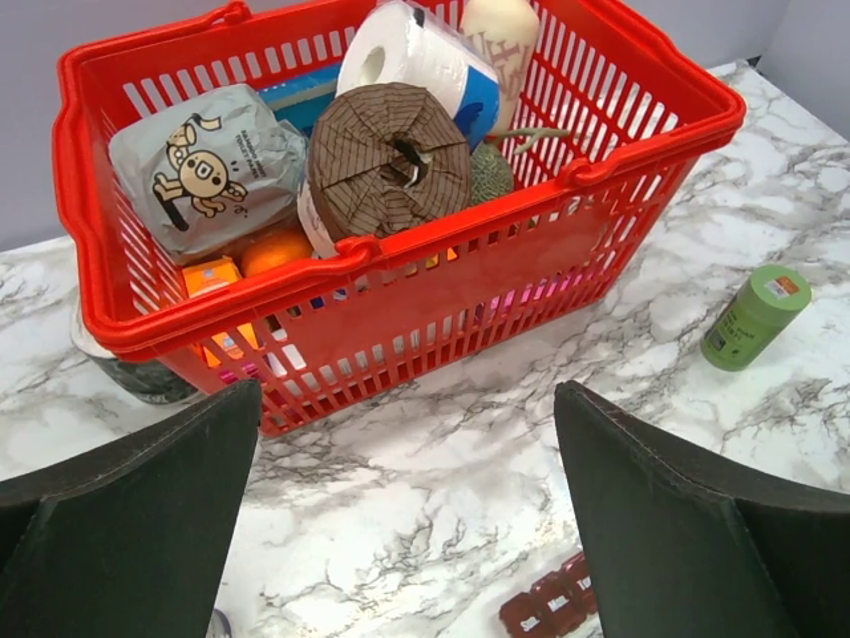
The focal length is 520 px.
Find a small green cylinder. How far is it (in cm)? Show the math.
Position in the image: (774, 295)
Edges: (711, 362), (795, 272)
Apparent span = sqrt((795 - 711)**2 + (362 - 272)**2) = 123 px
Physical span ~ 11.2 cm
Depth = focal length * physical span / apparent span = 520 * 11.2 / 123 = 47.3 cm
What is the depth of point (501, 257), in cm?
38.3
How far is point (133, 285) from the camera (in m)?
0.32
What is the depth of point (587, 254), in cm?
44.4
